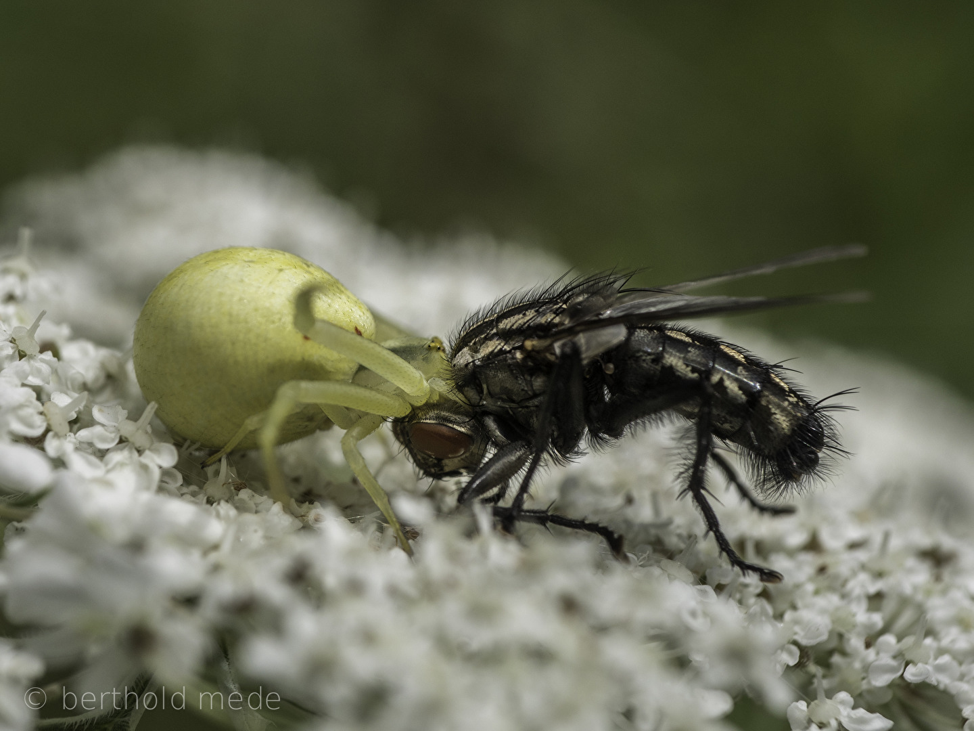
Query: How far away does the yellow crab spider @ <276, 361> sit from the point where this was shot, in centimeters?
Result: 3.1 cm
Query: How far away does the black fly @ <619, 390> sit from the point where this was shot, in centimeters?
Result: 3.3 cm
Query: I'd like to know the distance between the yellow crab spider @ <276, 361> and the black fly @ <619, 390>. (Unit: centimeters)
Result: 0.9 cm
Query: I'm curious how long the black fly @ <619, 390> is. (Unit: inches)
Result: 0.5 in
